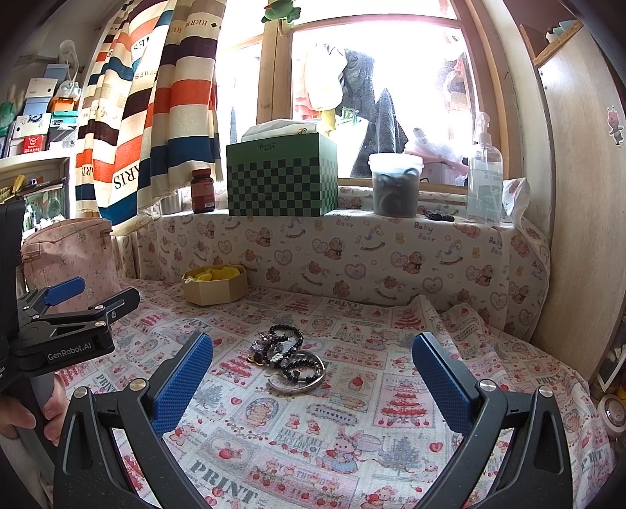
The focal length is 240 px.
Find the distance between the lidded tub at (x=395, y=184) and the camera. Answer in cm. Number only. 35.5
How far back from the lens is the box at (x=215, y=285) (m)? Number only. 0.367
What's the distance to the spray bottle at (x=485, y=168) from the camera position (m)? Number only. 0.320
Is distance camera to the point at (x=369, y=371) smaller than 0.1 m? No.
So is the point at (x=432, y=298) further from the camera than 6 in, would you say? Yes.
